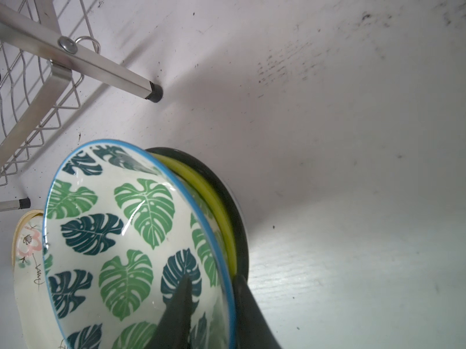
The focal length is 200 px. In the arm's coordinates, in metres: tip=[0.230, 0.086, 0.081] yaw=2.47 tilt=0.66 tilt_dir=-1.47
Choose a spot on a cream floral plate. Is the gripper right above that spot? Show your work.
Cream floral plate: pixel (41, 330)
Where the gripper would land: (252, 237)
Offset right in the image ≈ -0.278 m
Offset up in the image ≈ -0.151 m
Image right, in the arm's axes = (cos(yaw), sin(yaw)) = (cos(2.47), sin(2.47)) = (-0.783, 0.622)
Image up, in the arm's axes = (-sin(yaw), cos(yaw)) = (-0.622, -0.783)
Move = offset right × image right + offset up × image up = -0.278 × (-0.783, 0.622) + (-0.151) × (-0.622, -0.783) = (0.312, -0.055) m
Goal = tip + move = (0.230, 0.086) + (0.312, -0.055) = (0.542, 0.031) m
Length of the move = √(0.312² + (-0.055)²) = 0.317 m
Lined up (within 0.02 m)? 0.317 ≥ 0.02, so no
